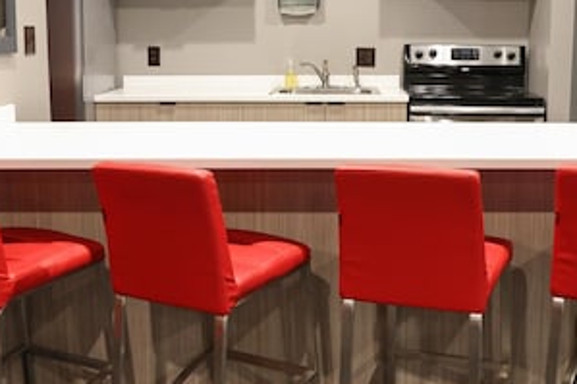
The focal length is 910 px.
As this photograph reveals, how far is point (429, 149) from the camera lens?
2.58 m

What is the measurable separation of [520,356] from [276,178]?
0.95 metres

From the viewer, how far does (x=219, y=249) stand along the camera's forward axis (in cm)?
225

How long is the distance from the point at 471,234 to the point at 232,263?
627mm

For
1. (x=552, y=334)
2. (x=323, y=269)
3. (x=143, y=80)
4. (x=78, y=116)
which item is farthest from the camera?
(x=143, y=80)

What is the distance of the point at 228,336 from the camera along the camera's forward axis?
9.45 feet

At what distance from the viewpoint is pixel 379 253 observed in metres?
2.32

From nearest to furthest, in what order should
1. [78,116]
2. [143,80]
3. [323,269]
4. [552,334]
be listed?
[552,334]
[323,269]
[78,116]
[143,80]

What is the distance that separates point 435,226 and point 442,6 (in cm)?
339

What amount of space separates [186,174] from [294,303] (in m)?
0.81

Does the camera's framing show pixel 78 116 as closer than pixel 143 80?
Yes

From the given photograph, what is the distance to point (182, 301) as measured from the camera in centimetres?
234

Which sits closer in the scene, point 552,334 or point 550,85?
point 552,334

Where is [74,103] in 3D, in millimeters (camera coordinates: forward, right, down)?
(4593, -1072, -447)

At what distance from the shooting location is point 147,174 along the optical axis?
7.40 ft

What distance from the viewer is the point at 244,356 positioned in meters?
2.63

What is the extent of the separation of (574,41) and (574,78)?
0.92 feet

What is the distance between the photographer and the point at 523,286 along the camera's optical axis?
278 centimetres

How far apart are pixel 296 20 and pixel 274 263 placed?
3.20m

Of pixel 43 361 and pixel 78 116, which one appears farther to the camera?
pixel 78 116

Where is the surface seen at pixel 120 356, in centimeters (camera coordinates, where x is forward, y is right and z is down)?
(247, -45, 44)

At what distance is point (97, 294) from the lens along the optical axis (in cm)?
290

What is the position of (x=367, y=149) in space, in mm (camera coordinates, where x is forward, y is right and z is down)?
(2607, 229, -123)
